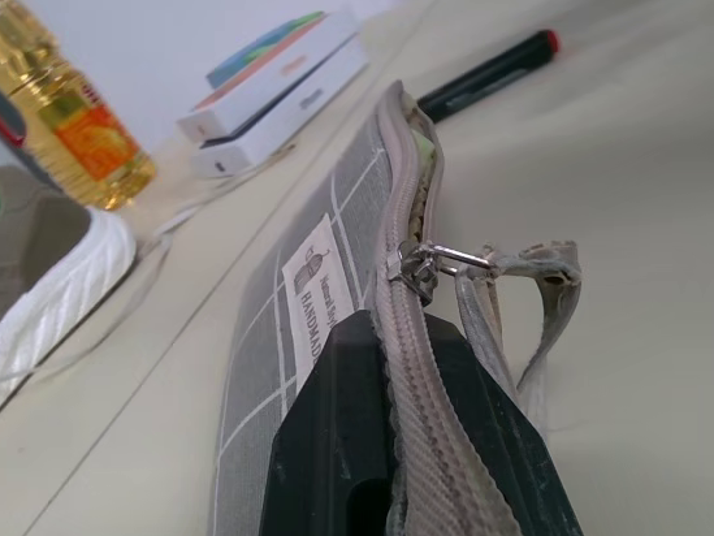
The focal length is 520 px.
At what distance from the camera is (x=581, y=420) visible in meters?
0.13

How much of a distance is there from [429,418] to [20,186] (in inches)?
14.70

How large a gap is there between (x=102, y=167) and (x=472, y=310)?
1.751ft

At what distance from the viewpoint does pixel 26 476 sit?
23.6 centimetres

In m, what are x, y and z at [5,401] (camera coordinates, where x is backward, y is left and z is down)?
(-0.308, 0.220, 0.084)

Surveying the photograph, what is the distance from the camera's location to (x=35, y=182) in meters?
0.35

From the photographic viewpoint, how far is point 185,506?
0.17 meters

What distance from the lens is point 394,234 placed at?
95 mm

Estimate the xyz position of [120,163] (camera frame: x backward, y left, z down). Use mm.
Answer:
(-534, 251, -111)

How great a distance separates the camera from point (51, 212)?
345mm

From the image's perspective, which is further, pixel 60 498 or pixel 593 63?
pixel 593 63

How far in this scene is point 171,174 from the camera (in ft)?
1.78

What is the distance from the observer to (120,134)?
0.54 m

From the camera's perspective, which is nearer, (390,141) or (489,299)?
(489,299)

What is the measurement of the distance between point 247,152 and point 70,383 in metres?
0.21

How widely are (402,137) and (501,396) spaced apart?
86 mm

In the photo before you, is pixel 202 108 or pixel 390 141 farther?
pixel 202 108

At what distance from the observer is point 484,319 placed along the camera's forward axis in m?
0.09

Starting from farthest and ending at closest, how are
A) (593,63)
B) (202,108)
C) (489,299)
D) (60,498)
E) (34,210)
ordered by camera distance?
(202,108) → (34,210) → (593,63) → (60,498) → (489,299)

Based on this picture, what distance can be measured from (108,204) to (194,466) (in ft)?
1.42

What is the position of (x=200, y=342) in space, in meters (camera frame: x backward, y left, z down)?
(-0.253, 0.079, 0.038)

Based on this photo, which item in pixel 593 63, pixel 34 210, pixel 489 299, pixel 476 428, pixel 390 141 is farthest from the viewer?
pixel 34 210

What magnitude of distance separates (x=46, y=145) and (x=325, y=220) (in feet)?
1.54
